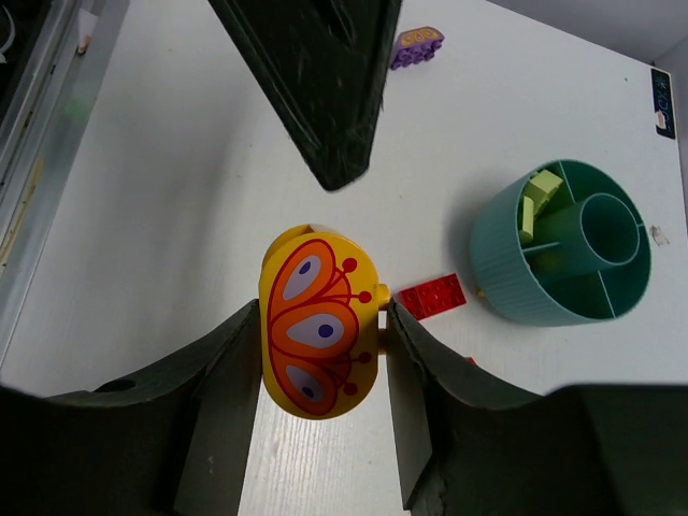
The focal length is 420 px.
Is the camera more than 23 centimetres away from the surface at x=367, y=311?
No
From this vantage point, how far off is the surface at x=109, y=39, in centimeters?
38.9
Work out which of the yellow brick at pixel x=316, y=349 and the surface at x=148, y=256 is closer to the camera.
yellow brick at pixel x=316, y=349
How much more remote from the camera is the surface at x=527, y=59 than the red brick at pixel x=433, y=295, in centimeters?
13.8
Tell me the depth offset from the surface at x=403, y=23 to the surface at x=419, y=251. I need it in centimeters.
-6.6
